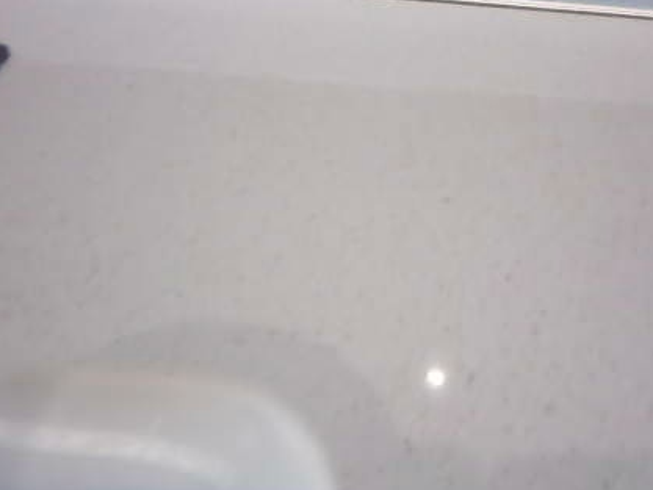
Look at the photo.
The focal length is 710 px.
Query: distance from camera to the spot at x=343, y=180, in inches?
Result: 10.1 in
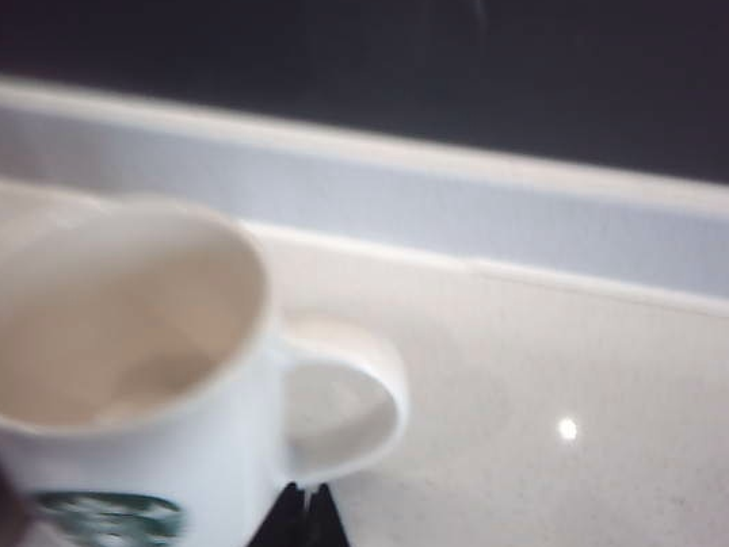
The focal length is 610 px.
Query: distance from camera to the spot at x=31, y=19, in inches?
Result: 12.0 in
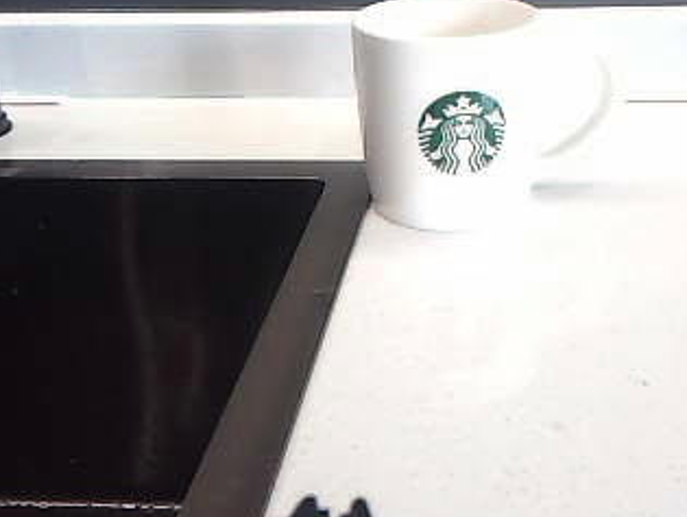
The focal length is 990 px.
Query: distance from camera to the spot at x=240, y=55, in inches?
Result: 24.3 in
